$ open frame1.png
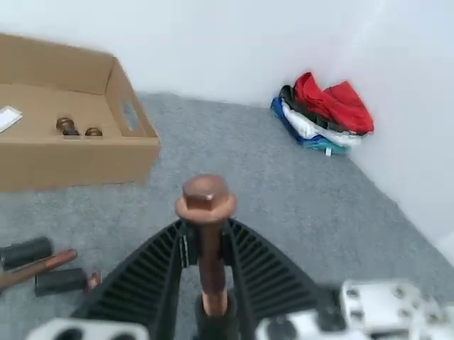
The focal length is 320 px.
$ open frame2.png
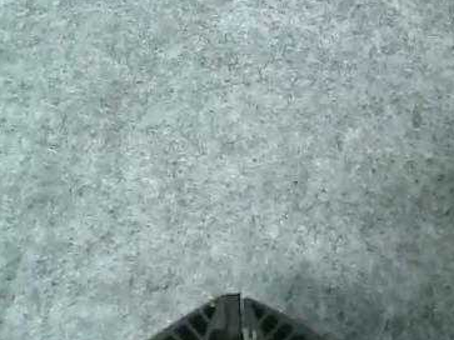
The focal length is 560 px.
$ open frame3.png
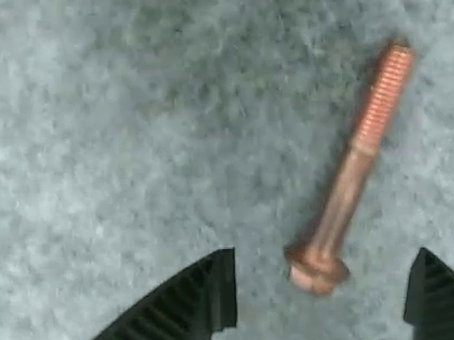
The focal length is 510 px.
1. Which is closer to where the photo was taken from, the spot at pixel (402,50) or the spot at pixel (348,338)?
The spot at pixel (402,50) is closer.
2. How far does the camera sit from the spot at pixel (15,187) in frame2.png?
18.2 cm, roughly.
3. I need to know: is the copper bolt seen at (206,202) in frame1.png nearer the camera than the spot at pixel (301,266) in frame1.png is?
Yes
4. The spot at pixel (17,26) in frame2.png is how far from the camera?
Approximately 20.8 cm.
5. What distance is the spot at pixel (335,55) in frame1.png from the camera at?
That's 70.9 cm.
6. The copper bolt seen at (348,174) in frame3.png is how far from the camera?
14.5 cm or so.
